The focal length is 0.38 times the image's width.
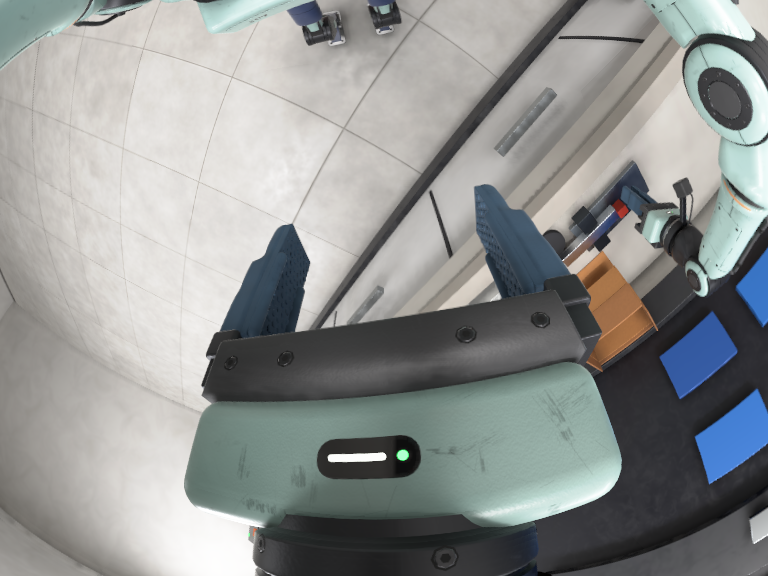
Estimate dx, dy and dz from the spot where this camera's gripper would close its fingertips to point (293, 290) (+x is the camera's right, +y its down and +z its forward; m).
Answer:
(-0.045, 0.034, -0.013)

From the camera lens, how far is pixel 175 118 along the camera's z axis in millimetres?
1029

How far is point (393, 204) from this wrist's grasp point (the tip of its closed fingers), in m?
1.347

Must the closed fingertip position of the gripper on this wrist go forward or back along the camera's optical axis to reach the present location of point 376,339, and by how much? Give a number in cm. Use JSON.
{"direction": "back", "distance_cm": 8.4}

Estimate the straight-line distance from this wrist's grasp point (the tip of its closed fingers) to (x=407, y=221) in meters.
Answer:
1.180

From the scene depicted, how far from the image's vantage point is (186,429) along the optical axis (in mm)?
3287

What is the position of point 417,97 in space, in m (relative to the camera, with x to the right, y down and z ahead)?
(0.145, -0.823, 1.068)

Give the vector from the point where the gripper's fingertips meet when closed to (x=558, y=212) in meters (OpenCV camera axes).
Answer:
(0.338, -0.114, 0.333)

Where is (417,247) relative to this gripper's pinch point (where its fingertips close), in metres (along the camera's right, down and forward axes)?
(0.126, -0.120, 0.941)

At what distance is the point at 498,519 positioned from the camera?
0.034 m

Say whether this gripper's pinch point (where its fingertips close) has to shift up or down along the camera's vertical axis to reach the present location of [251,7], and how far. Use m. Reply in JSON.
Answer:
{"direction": "up", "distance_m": 0.370}

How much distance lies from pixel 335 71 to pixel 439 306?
1061 millimetres

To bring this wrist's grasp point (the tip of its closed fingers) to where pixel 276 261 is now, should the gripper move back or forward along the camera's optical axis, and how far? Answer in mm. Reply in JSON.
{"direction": "back", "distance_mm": 28}

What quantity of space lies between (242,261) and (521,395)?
187.4cm

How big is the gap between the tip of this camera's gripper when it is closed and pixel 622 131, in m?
0.544

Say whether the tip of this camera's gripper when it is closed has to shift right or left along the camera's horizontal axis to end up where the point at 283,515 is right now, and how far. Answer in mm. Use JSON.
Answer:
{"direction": "left", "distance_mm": 19}

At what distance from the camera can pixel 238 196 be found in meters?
1.373

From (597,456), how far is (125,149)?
6.676ft

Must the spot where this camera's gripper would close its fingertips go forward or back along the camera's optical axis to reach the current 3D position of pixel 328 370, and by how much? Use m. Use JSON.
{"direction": "back", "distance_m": 0.087}

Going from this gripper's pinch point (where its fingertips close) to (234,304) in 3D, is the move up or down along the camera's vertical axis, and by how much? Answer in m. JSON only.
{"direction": "down", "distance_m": 0.039}
